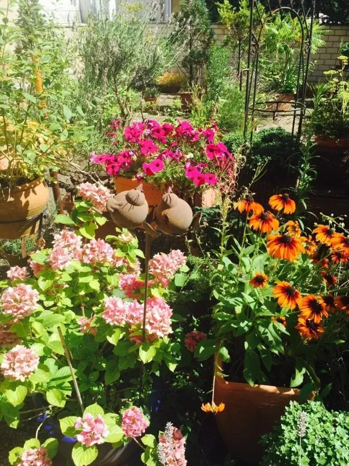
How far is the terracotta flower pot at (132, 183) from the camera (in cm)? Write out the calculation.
Endpoints: (113, 179), (161, 199)
Real span ≈ 34.3 cm
Apparent span = √((161 − 113)² + (199 − 179)²) = 52 px
Focal length ≈ 390 px
Depth = focal length × real span ÷ apparent span = 390 × 34.3 ÷ 52 = 257.2 cm
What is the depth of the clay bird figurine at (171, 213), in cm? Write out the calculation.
Endpoints: (172, 192), (172, 235)
Real span ≈ 12.4 cm
Apparent span = 235 − 192 = 43 px
Depth = focal length × real span ÷ apparent span = 390 × 12.4 ÷ 43 = 112.5 cm
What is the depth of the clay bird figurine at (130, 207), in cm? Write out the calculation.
Endpoints: (110, 217), (147, 202)
Real span ≈ 11.5 cm
Apparent span = √((147 − 110)² + (217 − 202)²) = 40 px
Depth = focal length × real span ÷ apparent span = 390 × 11.5 ÷ 40 = 112.1 cm
